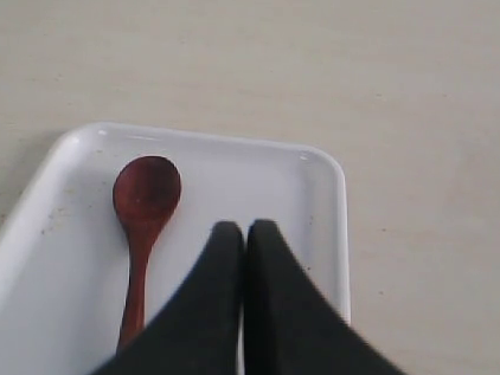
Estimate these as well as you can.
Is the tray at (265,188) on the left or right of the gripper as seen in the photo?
right
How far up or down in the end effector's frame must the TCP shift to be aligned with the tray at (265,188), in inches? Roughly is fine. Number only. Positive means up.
-5
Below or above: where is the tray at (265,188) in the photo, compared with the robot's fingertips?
above
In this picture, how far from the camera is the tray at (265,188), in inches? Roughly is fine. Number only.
15
